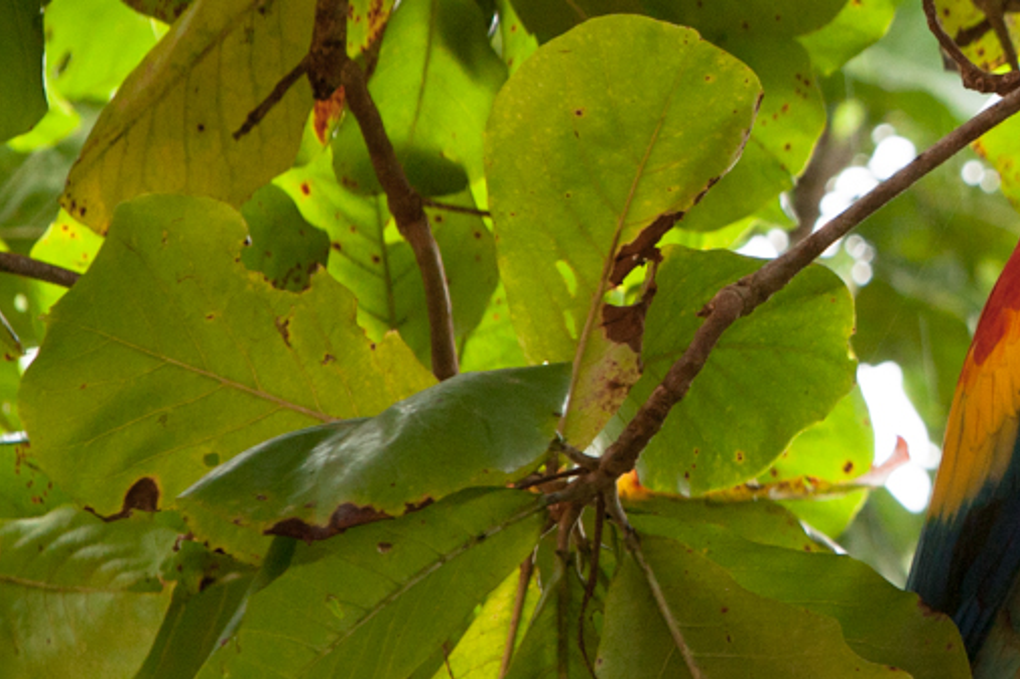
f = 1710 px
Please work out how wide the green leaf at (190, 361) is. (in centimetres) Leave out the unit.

12.0

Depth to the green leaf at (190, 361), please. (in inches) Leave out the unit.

29.2

